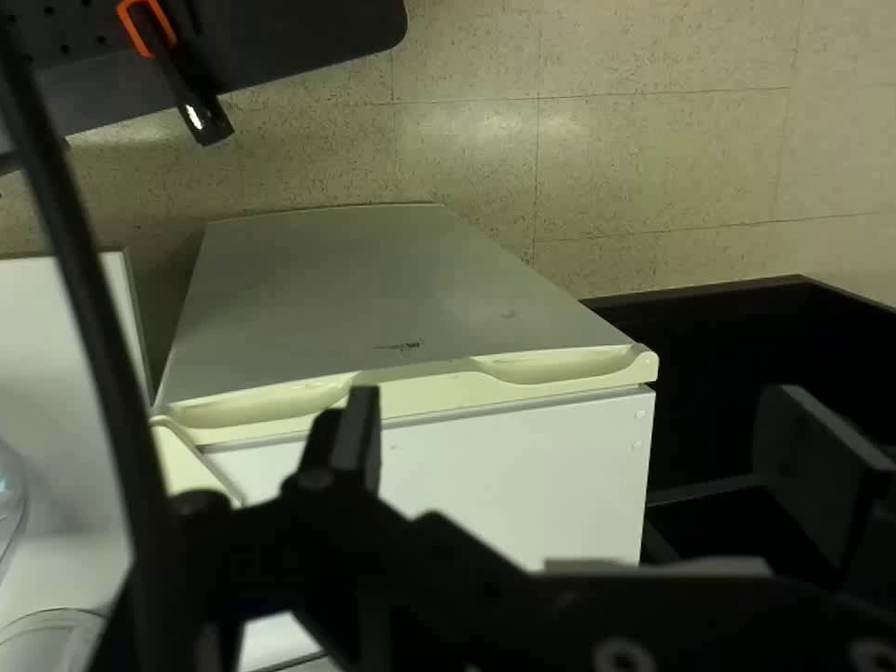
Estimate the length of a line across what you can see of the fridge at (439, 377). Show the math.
True size: about 52.8 cm
Edge pixels: (179, 320), (651, 424)
Apparent size = sqrt((651 - 179)^2 + (424 - 320)^2) = 483 px
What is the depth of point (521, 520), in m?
0.683
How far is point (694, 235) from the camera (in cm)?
155.3
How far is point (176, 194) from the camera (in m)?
1.288
